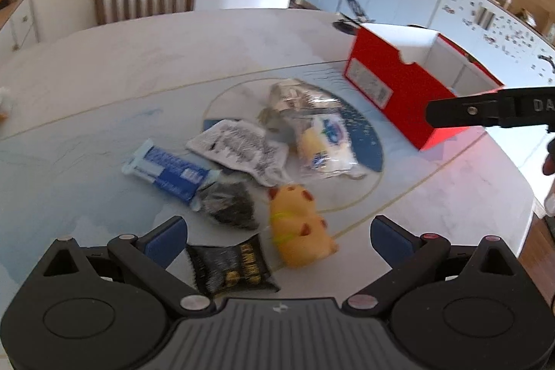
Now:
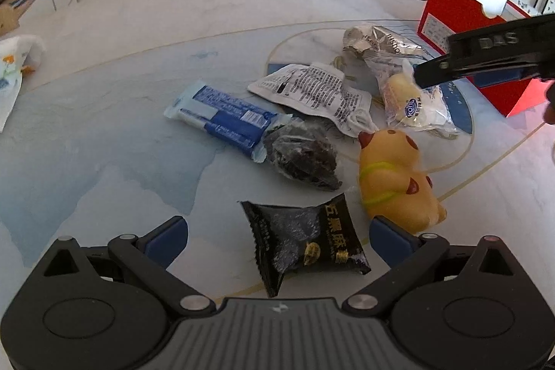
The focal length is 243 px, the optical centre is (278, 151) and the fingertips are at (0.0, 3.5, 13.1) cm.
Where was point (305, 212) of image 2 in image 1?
[227, 250]
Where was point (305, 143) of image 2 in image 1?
[227, 199]
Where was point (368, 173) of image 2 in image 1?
[274, 219]
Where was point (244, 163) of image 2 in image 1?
[184, 212]
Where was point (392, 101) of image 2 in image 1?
[303, 154]
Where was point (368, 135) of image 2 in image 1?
[275, 190]
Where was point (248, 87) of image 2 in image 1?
[186, 144]
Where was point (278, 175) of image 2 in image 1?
[209, 221]
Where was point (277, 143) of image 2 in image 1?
[207, 199]
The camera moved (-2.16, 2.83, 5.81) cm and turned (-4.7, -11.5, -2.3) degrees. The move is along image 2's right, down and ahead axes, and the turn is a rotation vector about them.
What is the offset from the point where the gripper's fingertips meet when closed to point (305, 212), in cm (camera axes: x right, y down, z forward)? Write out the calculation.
Match in image 1: (227, 250)
Lens distortion: too large to triangulate
Estimated depth ~ 12.6 cm
Right of the camera = (x - centre x) * depth / focal length = (305 - 278) * 12.6 / 243 = 1.4 cm
Down from the camera = (y - centre y) * depth / focal length = (212 - 151) * 12.6 / 243 = 3.2 cm
From the fingertips = (right, down, depth) - fingertips = (1.4, 3.2, 12.6) - (0.0, 3.5, 13.1) = (1.4, -0.3, -0.5) cm
Between the fingers? yes
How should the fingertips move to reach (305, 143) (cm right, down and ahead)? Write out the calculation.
Match in image 1: (227, 199)
Lens distortion: small
Corrected for the turn = (227, 199) rotated by (4.7, 11.5, 2.3) degrees = (275, 177)
Disparity in y = 177 - 143 = 34 px
Pixels from centre = 177 - 151 = 26 px
Depth = (focal length * move down - pixels from centre * move ahead) / disparity = (243 * 2.83 - 26 * 5.81) / 34 = (687.69 - 151.06) / 34 = 536.63 / 34 = 15.8 cm
Right of the camera = (x - centre x) * depth / focal length = (305 - 278) * 15.8 / 243 = 1.8 cm
Down from the camera = (y - centre y) * depth / focal length = (143 - 151) * 15.8 / 243 = -0.5 cm
From the fingertips = (right, down, depth) - fingertips = (1.8, -0.5, 15.8) - (0.0, 3.5, 13.1) = (1.8, -4.0, 2.7) cm
Between the fingers? no
